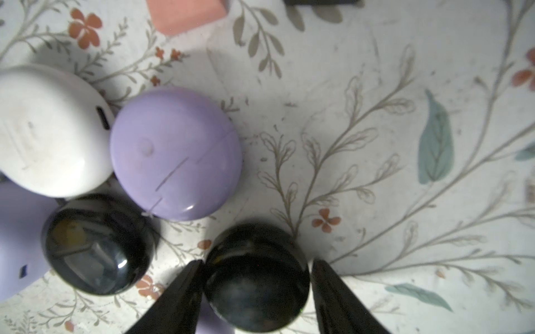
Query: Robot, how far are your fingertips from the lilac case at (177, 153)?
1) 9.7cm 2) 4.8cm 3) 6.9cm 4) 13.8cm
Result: 3) 6.9cm
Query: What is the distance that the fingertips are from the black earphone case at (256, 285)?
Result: 1.9cm
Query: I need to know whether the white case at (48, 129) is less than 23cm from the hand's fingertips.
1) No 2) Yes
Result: 2) Yes
